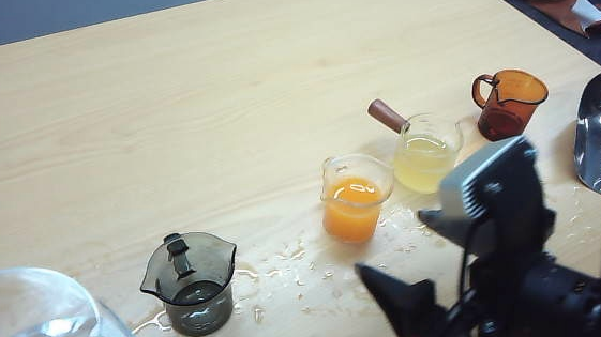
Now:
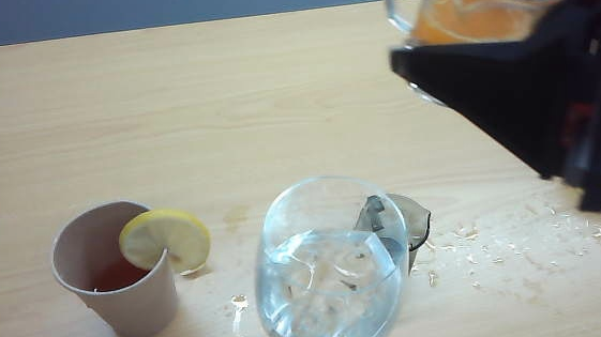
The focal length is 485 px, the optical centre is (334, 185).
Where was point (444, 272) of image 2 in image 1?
[270, 302]
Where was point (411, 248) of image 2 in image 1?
[214, 294]
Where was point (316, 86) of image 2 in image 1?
[111, 111]
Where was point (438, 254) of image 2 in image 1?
[263, 282]
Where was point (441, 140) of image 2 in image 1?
[259, 153]
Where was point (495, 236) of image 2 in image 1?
[322, 250]
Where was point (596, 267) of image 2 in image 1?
[423, 261]
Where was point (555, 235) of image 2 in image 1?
[382, 235]
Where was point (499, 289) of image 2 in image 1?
[330, 308]
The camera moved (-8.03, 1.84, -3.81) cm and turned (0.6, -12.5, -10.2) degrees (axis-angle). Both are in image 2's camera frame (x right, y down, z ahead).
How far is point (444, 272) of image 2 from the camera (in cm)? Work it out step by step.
Match in image 1: (270, 302)
Lens distortion: small
Without the rotation = (270, 302) rotated by (-0.6, 12.5, 10.2) degrees = (356, 303)
Disparity in x = 356 - 444 = -88 px
Pixels from centre = 356 - 334 = 22 px
Depth = (focal length * move right - pixels from centre * move ahead) / disparity = (485 * (-8.03) - 22 * (-3.81)) / (-88) = (-3894.55 - (-83.82)) / (-88) = -3810.73 / (-88) = 43.3 cm
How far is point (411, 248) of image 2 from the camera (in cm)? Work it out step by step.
Match in image 1: (214, 294)
Lens distortion: small
Without the rotation = (214, 294) rotated by (-0.6, 12.5, 10.2) degrees = (304, 283)
Disparity in x = 304 - 411 = -107 px
Pixels from centre = 304 - 334 = -30 px
Depth = (focal length * move right - pixels from centre * move ahead) / disparity = (485 * (-8.03) - (-30) * (-3.81)) / (-107) = (-3894.55 - 114.3) / (-107) = -4008.85 / (-107) = 37.5 cm
